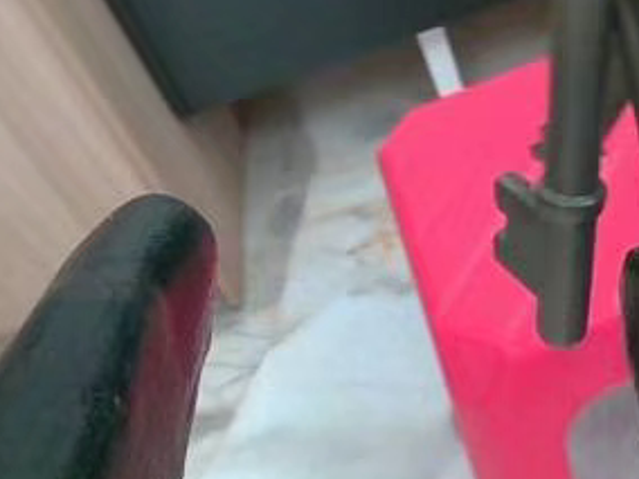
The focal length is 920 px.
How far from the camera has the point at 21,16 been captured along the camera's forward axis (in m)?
0.954

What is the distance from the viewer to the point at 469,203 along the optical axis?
621mm

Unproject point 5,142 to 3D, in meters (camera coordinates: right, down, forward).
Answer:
(-0.360, -0.112, 1.055)

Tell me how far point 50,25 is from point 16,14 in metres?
0.035

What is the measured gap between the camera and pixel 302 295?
1.234m

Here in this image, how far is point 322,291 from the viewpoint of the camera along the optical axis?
1.227m

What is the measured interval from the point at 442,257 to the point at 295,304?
2.119 feet

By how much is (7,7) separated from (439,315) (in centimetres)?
61.9

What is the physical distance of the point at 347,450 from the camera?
3.403 feet

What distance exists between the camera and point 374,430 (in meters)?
1.043

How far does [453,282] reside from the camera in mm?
577

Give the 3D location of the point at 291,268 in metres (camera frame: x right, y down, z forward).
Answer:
(-0.040, 0.039, 1.276)

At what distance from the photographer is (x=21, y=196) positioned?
3.637 feet

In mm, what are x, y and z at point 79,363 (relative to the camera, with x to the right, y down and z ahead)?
(-18, 9, 68)

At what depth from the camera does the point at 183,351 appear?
0.084m

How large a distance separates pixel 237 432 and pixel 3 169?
416 mm
